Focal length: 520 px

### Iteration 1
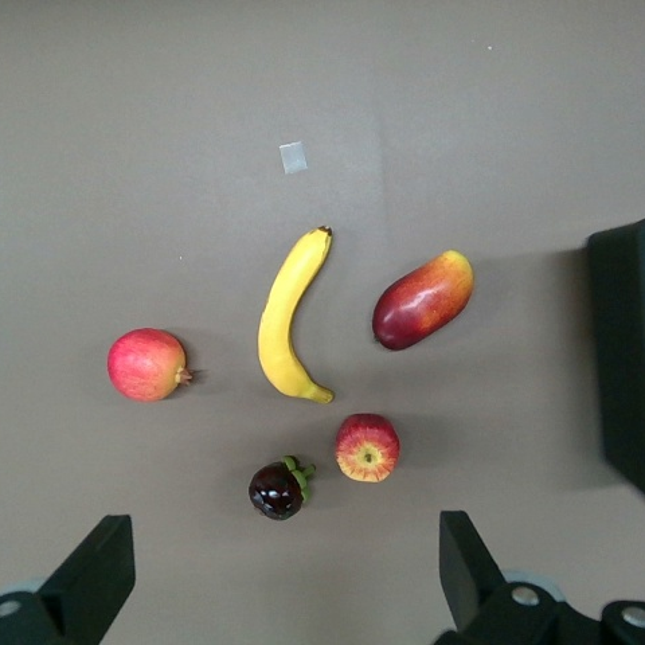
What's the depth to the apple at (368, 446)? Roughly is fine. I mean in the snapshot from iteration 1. Roughly 0.54 metres from the viewpoint.

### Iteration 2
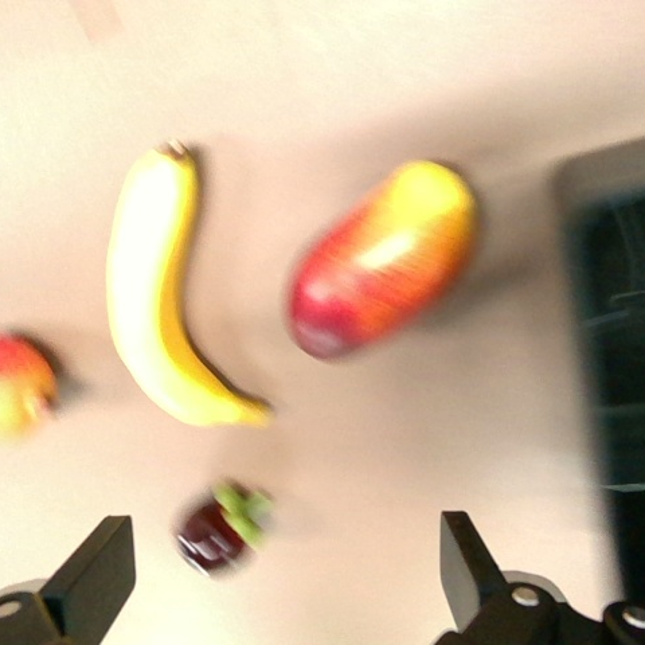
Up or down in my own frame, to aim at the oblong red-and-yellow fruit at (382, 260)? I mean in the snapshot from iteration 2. Shift up.

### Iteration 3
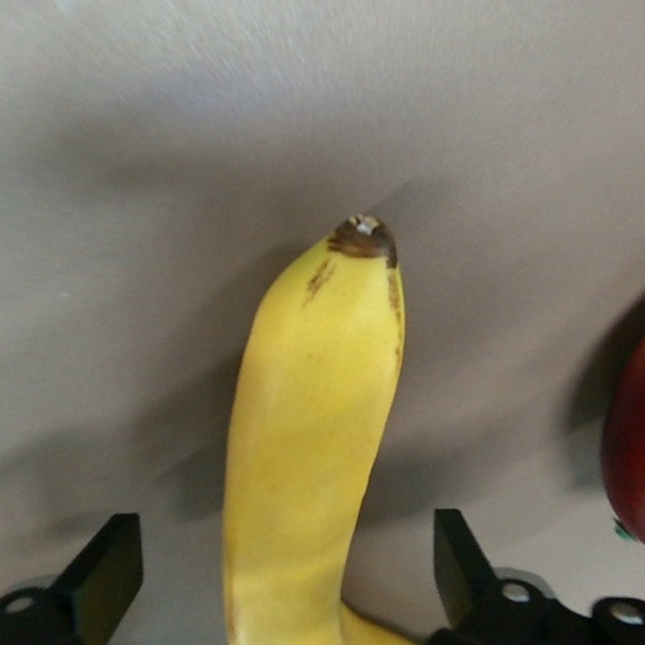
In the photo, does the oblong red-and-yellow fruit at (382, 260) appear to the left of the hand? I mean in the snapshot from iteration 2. No
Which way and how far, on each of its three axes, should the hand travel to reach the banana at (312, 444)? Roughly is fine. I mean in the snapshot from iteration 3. The move is 0.01 metres to the right, 0.04 metres up and 0.04 metres back.
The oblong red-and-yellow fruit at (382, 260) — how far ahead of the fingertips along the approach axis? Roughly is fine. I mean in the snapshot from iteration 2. About 0.09 metres, forward only.
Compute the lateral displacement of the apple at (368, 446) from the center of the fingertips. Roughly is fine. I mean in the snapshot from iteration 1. About 0.06 metres to the right.
